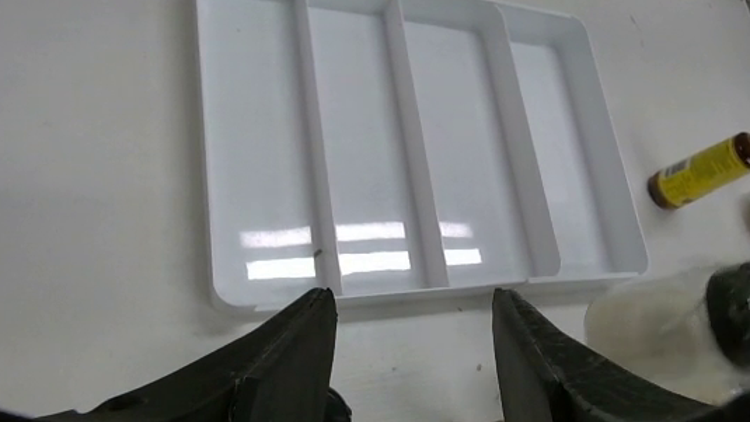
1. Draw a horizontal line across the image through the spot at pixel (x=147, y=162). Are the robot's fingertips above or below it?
The robot's fingertips appear below the spot at pixel (x=147, y=162) in the image.
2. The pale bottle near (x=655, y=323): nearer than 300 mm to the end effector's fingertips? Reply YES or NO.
YES
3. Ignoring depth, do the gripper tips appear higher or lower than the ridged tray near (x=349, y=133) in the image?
In the image, the gripper tips appear lower than the ridged tray near (x=349, y=133).
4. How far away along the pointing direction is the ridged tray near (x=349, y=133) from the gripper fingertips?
The ridged tray near (x=349, y=133) is 25.9 cm ahead.
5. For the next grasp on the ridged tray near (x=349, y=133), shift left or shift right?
Pretty sure it's left.
